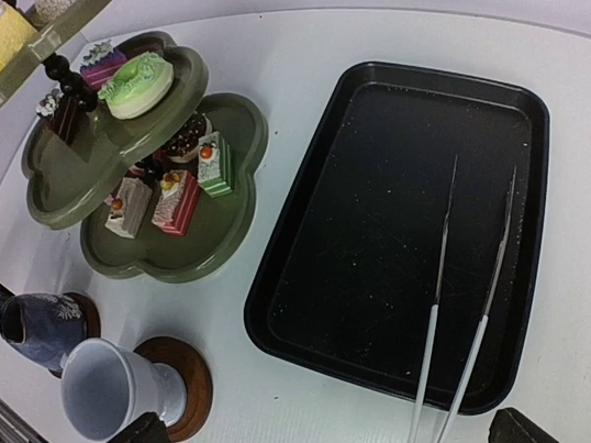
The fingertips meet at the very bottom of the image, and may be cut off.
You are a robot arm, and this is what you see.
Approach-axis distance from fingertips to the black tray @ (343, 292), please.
22.9 centimeters
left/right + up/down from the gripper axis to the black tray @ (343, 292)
right: 1.4 centimeters and down: 10.2 centimeters
